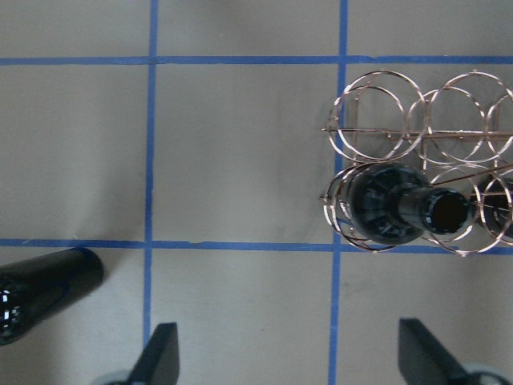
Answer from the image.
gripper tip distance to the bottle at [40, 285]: 30.5 cm
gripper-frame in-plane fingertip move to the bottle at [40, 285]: left 22.6 cm / down 5.1 cm
